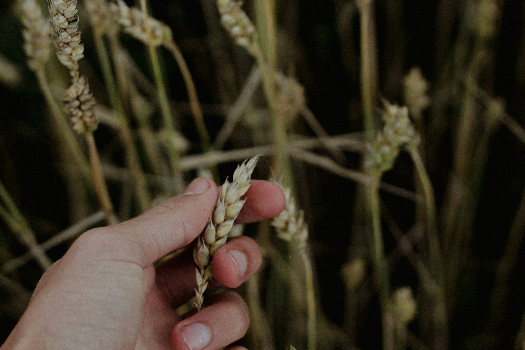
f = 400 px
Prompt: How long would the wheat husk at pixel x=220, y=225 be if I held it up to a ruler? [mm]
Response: I'd put the wheat husk at pixel x=220, y=225 at 70 mm.

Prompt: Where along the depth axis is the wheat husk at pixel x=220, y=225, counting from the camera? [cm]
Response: Around 17.1 cm.

